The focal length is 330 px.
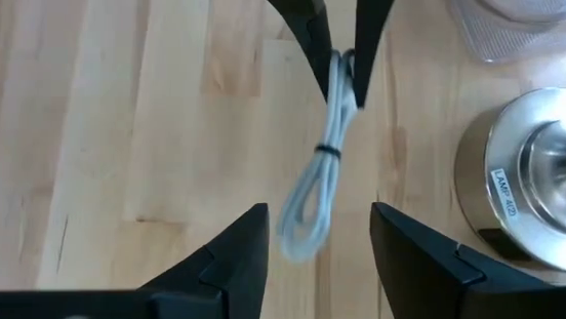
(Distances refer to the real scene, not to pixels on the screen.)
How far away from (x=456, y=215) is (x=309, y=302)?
0.123 meters

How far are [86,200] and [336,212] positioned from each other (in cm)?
17.0

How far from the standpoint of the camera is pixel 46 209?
0.738ft

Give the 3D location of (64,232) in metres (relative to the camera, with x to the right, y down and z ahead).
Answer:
(-0.144, 0.048, 0.223)

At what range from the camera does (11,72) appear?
241 millimetres

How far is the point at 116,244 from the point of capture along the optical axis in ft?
0.731

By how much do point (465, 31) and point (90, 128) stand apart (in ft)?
0.971

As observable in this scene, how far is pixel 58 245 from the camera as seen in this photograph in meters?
0.221

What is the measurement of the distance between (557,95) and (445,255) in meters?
0.229

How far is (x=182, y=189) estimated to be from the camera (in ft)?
0.759

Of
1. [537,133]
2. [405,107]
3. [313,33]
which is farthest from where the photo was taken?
[405,107]

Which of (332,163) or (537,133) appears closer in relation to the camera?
(332,163)

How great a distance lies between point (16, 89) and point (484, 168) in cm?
32.4

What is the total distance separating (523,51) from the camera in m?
0.265

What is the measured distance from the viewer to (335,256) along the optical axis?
22.7 cm

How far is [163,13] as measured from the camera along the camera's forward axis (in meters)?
0.256

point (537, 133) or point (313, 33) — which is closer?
point (313, 33)

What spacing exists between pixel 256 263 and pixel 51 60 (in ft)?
0.807

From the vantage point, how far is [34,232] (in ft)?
0.728

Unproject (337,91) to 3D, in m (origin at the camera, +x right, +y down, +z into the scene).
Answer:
(0.028, -0.034, 0.167)

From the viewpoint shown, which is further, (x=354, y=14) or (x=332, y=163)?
(x=354, y=14)

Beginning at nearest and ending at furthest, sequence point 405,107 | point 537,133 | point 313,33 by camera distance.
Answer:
point 313,33 < point 537,133 < point 405,107

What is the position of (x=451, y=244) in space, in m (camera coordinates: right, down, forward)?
(0.040, 0.020, 0.076)
